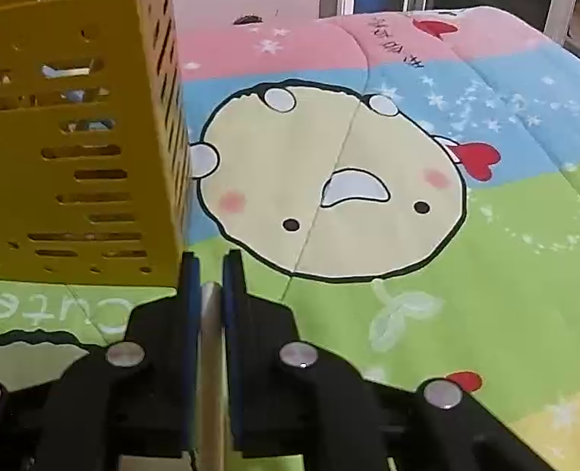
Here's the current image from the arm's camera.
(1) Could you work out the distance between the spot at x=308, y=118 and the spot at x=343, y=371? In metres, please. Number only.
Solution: 0.200
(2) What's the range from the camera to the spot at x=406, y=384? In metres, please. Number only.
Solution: 0.167
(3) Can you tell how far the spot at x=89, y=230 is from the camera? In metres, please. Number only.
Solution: 0.169
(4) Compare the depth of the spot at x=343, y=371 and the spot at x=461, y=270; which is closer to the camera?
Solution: spot at x=343, y=371
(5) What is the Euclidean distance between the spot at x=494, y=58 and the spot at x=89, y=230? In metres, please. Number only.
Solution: 0.302
